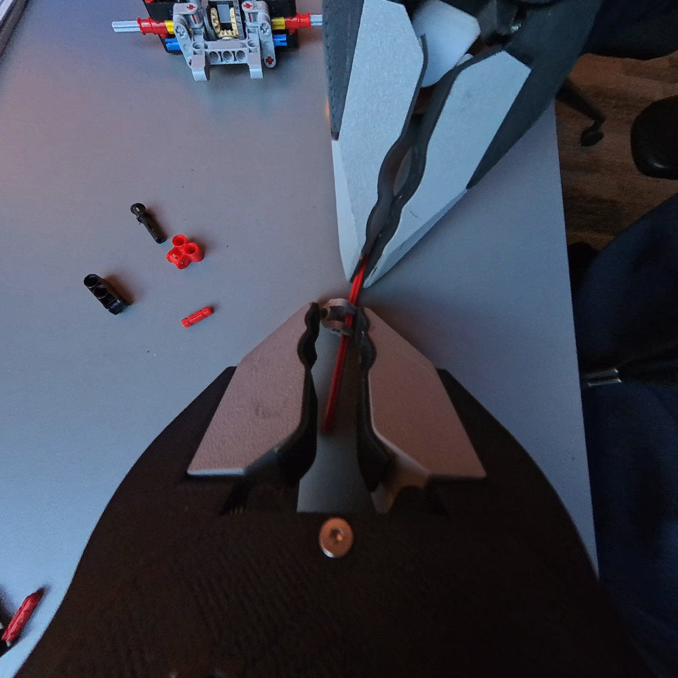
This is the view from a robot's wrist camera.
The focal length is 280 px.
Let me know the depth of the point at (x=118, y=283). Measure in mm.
152
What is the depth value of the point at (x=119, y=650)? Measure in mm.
38
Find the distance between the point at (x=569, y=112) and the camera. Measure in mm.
1111
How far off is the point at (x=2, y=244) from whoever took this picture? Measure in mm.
153
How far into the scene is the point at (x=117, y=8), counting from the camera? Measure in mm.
196
